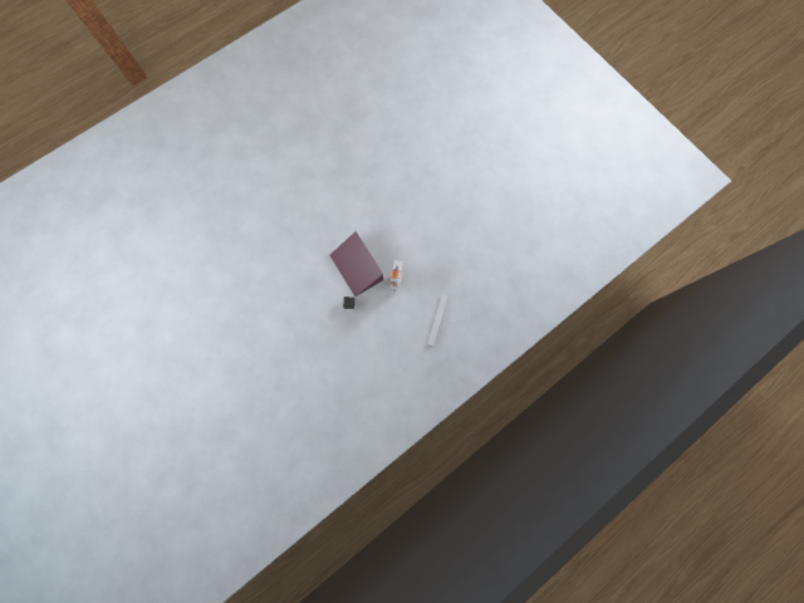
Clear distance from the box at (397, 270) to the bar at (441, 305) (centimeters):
10.2
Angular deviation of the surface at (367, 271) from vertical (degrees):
56
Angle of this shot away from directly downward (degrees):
14
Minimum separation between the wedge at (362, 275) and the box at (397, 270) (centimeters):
2.2
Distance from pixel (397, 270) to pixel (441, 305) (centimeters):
14.8
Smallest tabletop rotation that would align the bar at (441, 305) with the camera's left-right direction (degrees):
73
